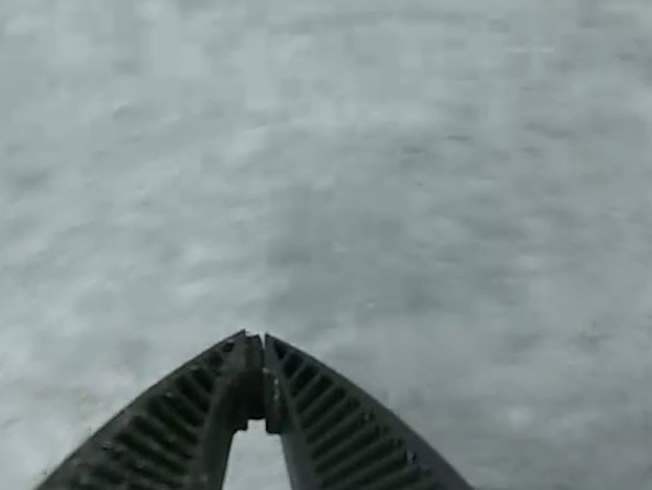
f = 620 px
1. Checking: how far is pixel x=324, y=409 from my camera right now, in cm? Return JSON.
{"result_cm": 10.8}
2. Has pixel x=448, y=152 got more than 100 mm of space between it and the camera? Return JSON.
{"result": true}
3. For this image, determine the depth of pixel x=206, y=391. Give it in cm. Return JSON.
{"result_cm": 11.2}
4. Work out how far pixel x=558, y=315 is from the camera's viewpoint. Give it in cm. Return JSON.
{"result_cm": 16.2}
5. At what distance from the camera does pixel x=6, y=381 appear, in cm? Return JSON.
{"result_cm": 14.3}
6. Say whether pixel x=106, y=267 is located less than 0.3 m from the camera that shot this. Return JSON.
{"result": true}
